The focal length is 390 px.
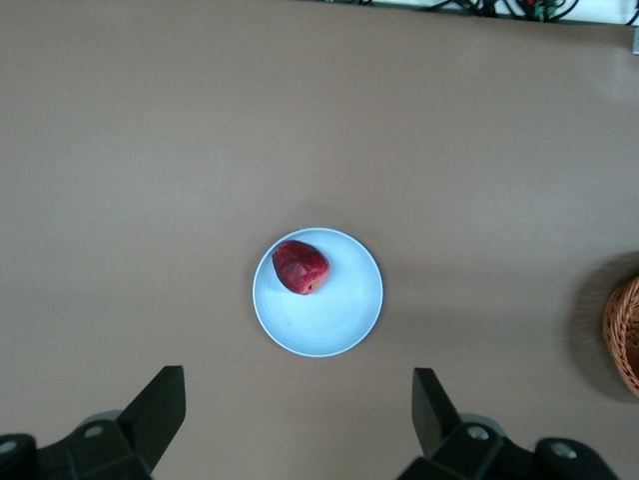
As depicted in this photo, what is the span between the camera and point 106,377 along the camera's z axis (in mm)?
623

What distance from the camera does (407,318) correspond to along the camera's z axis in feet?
2.041

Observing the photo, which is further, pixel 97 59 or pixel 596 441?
pixel 596 441

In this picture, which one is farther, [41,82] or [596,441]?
[596,441]

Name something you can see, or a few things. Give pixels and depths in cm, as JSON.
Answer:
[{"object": "blue plate", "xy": [329, 320], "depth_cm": 61.6}]

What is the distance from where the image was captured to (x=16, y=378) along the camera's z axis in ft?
2.036

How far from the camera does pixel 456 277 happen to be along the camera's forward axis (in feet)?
2.033

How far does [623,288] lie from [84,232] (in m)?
0.832

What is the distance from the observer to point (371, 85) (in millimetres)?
602

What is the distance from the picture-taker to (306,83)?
1.971 feet

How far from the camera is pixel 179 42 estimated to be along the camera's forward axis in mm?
595

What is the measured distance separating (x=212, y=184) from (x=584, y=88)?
608 millimetres

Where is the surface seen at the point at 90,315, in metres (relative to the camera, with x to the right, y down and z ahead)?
(-0.373, 0.114, 0.617)

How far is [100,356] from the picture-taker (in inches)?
24.45

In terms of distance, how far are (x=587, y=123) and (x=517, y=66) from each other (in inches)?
5.68

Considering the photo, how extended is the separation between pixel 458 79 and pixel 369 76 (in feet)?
0.459

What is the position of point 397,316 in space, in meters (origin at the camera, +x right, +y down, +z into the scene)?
(0.121, 0.116, 0.622)
